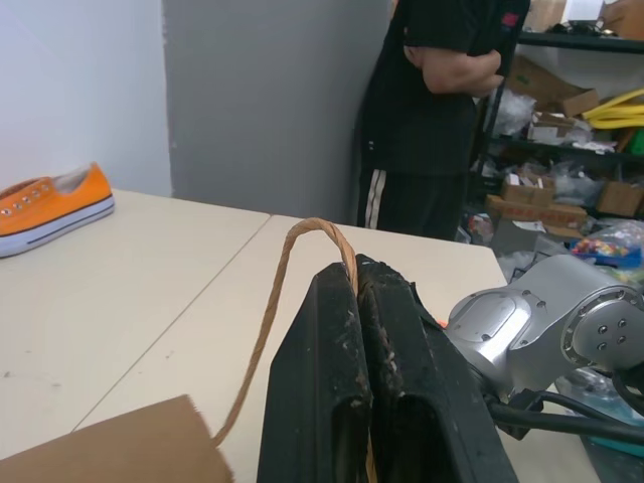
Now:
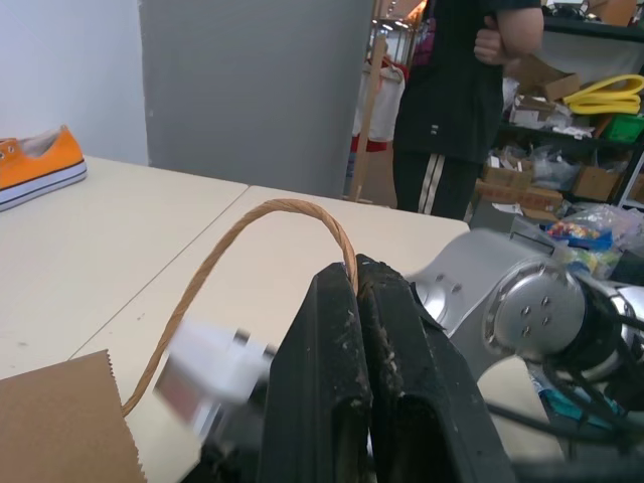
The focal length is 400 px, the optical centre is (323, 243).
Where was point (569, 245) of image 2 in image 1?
[596, 263]
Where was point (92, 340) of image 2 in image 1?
[122, 380]
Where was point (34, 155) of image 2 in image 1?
[66, 192]
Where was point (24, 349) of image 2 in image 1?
[58, 390]
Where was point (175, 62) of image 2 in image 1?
[197, 96]
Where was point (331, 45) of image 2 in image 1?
[348, 74]
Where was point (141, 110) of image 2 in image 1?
[165, 142]
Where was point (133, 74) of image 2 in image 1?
[157, 109]
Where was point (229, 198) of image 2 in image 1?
[253, 228]
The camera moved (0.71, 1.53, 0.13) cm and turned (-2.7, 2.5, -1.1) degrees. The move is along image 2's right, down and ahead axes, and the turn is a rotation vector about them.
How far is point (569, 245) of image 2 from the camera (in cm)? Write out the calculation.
Same point in image 1: (596, 263)
Lens distortion: small
Without the rotation = (596, 263) rotated by (2.7, -2.5, 1.1) degrees = (571, 249)
Parallax in y = 249 - 245 = 4 px, too small to triangulate
Depth by eye: about 154.0 cm
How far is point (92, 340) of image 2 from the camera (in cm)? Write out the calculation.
Same point in image 1: (122, 380)
Lens distortion: small
Without the rotation = (122, 380) rotated by (2.7, -2.5, 1.1) degrees = (100, 358)
Parallax in y = 358 - 340 = 18 px
Pixels from centre = 358 - 243 = 115 px
Depth = (focal length * move down - pixels from centre * move ahead) / parallax = (400 * 1.53 - 115 * 0.13) / 18 = (612 - 14.95) / 18 = 597.05 / 18 = 33.2 cm
